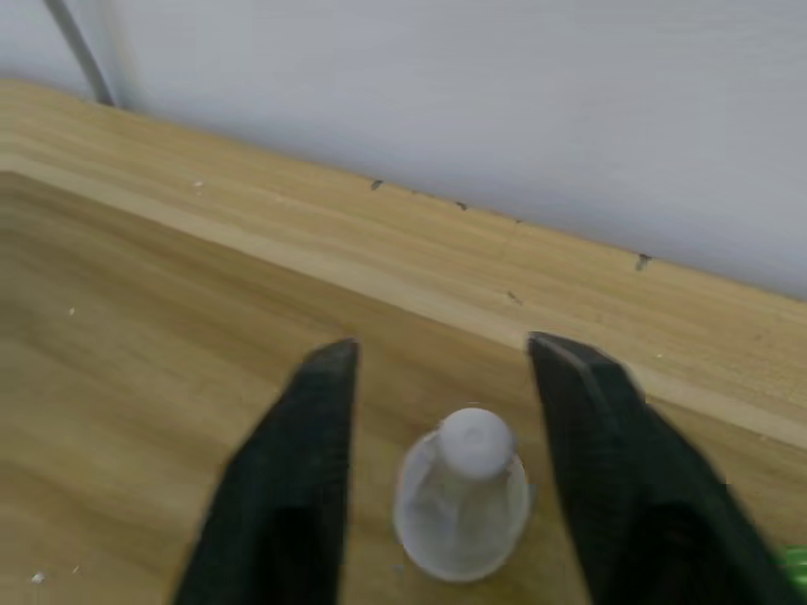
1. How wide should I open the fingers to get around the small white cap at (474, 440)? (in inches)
0.5
